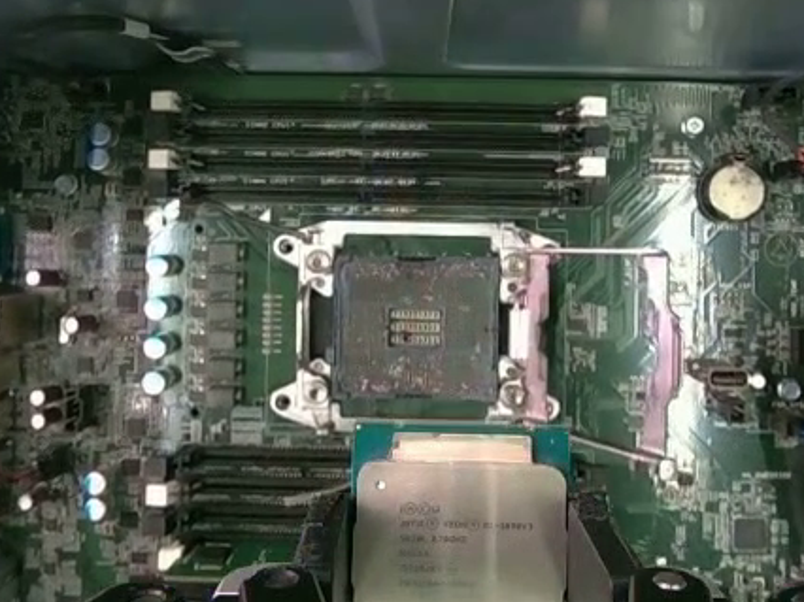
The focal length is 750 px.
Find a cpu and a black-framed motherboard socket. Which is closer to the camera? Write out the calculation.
Cpu: pixel (455, 542), depth ~ 15.0 cm
Black-framed motherboard socket: pixel (414, 327), depth ~ 26.8 cm
Compare the depths: 15.0 < 26.8
Closer: cpu
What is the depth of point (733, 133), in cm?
27.2
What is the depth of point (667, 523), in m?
0.268
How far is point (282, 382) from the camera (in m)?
0.270
